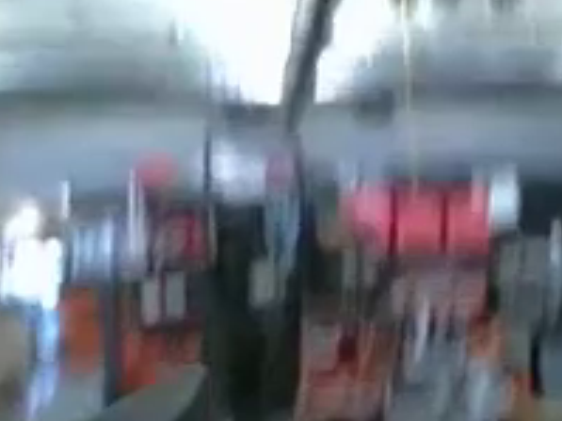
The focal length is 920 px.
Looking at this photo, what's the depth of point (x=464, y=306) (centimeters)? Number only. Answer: 234.1
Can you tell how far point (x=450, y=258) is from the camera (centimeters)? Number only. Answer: 235.0
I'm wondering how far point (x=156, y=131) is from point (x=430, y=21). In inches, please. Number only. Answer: 57.3
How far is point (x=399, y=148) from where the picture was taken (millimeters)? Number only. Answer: 4528
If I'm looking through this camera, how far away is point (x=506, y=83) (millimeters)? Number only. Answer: 4507
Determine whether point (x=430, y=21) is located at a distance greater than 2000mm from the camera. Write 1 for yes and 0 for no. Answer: 1
